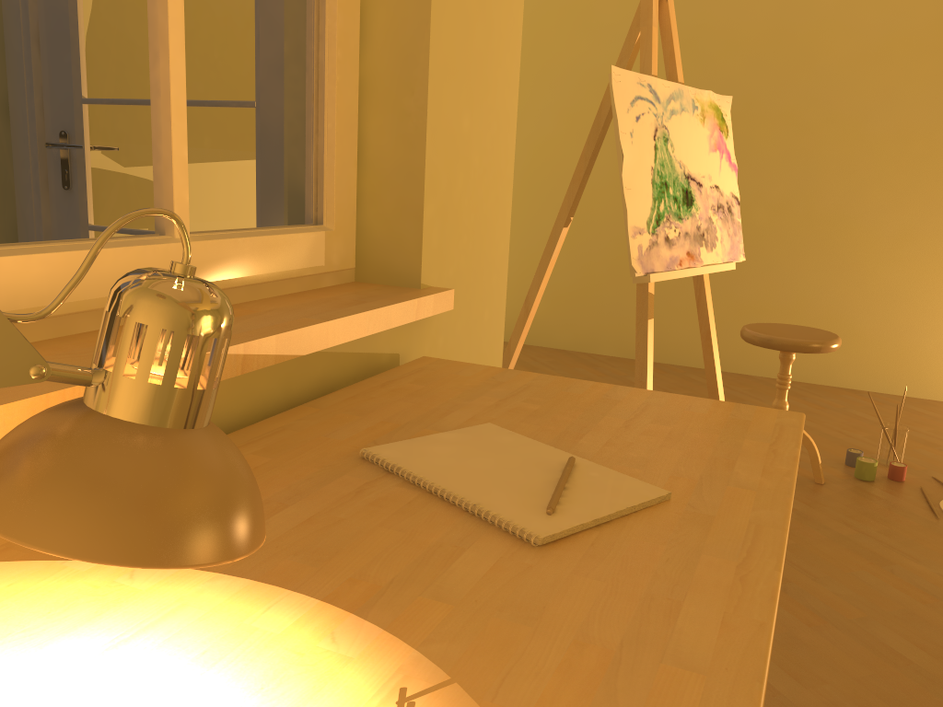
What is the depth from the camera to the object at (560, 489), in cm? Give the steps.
Edges: (573, 456), (548, 515)
Physical size parallel to the image plane ≈ 7.0 cm
Size in pixels = √((573 - 548)² + (515 - 456)²) = 64 px
Focal length ≈ 820 px
Distance = focal length × physical size / size in pixels = 820 × 7.0 / 64 = 89.7 cm
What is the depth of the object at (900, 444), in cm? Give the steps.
Edges: (887, 426), (887, 464)
Physical size parallel to the image plane ≈ 15.6 cm
Size in pixels = 464 - 426 = 38 px
Distance = focal length × physical size / size in pixels = 820 × 15.6 / 38 = 336.6 cm
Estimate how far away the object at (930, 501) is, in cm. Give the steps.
Edges: (920, 487), (939, 518)
Physical size parallel to the image plane ≈ 12.6 cm
Size in pixels = √((939 - 920)² + (518 - 487)²) = 36 px
Distance = focal length × physical size / size in pixels = 820 × 12.6 / 36 = 287.0 cm
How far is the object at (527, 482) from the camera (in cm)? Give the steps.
Edges: (361, 452), (669, 496)
Physical size parallel to the image plane ≈ 36.1 cm
Size in pixels = √((669 - 361)² + (496 - 452)²) = 311 px
Distance = focal length × physical size / size in pixels = 820 × 36.1 / 311 = 95.2 cm
